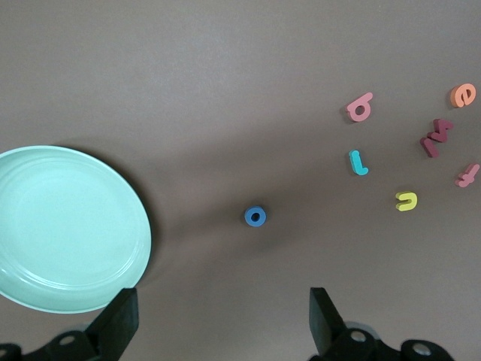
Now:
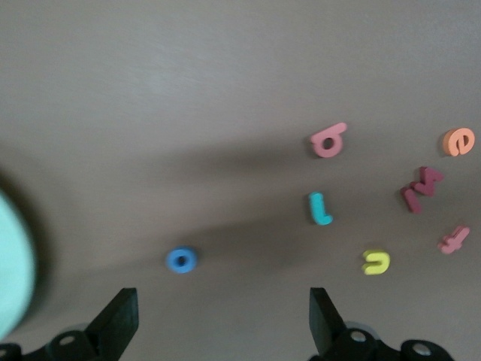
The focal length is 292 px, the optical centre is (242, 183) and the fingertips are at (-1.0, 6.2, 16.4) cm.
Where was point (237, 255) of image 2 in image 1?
[297, 207]
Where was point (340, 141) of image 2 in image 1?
[369, 107]
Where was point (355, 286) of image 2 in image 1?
[392, 221]
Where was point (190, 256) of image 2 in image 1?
[261, 213]
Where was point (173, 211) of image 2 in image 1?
[246, 177]
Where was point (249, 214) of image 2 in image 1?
[304, 173]
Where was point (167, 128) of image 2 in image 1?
[236, 113]
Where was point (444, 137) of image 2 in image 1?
[451, 93]
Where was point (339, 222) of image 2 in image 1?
[374, 171]
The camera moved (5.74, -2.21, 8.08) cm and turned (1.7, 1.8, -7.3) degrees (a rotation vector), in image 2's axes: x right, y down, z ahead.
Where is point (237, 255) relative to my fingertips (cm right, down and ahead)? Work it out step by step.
Same point in image 1: (297, 207)
Lens distortion: small
Corrected for the turn = (297, 207) rotated by (-1.7, -1.8, 7.3) degrees = (284, 222)
Disparity in x = 284 - 237 = 47 px
Pixels from centre = 284 - 242 = 42 px
Depth = (focal length * move right - pixels from centre * move ahead) / disparity = (292 * 5.74 - 42 * 8.08) / 47 = (1676.08 - 339.36) / 47 = 1336.72 / 47 = 28.4 cm
Right of the camera = (x - centre x) * depth / focal length = (237 - 242) * 28.4 / 292 = -0.5 cm
Down from the camera = (y - centre y) * depth / focal length = (255 - 183) * 28.4 / 292 = 7.0 cm
From the fingertips = (right, down, depth) - fingertips = (-0.5, 7.0, 28.4) - (-1.0, 6.2, 16.4) = (0.5, 0.8, 12.0) cm
Between the fingers? no
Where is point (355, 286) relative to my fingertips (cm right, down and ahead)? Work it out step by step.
Same point in image 1: (392, 221)
Lens distortion: small
Corrected for the turn = (392, 221) rotated by (-1.7, -1.8, 7.3) degrees = (375, 247)
Disparity in y = 247 - 286 = -39 px
Pixels from centre = 247 - 183 = 64 px
Depth = (focal length * move down - pixels from centre * move ahead) / disparity = (292 * (-2.21) - 64 * 8.08) / (-39) = (-645.32 - 517.12) / (-39) = -1162.44 / (-39) = 29.8 cm
Right of the camera = (x - centre x) * depth / focal length = (355 - 242) * 29.8 / 292 = 11.5 cm
Down from the camera = (y - centre y) * depth / focal length = (286 - 183) * 29.8 / 292 = 10.5 cm
From the fingertips = (right, down, depth) - fingertips = (11.5, 10.5, 29.8) - (-1.0, 6.2, 16.4) = (12.5, 4.3, 13.4) cm
Between the fingers? no
